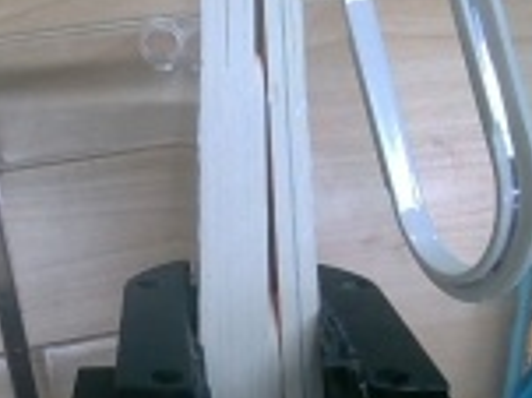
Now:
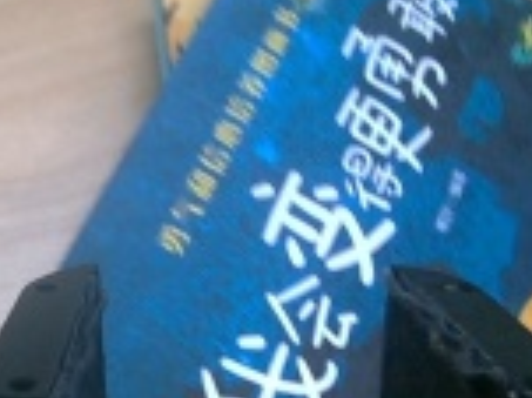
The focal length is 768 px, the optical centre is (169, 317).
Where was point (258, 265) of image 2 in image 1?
out of view
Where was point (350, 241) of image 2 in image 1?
out of view
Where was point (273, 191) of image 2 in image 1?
out of view
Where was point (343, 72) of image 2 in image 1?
out of view
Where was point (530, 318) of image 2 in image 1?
out of view
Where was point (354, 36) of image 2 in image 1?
out of view
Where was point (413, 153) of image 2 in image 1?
out of view
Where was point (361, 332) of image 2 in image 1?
out of view
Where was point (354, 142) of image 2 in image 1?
out of view
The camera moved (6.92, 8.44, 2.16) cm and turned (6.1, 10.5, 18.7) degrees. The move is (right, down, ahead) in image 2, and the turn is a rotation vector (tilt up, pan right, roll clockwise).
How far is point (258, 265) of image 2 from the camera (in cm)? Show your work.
Same point in image 1: out of view, so can't triangulate
Estimated depth ≈ 20.4 cm
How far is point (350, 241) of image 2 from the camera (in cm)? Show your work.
Same point in image 1: out of view, so can't triangulate
Estimated depth ≈ 21.4 cm
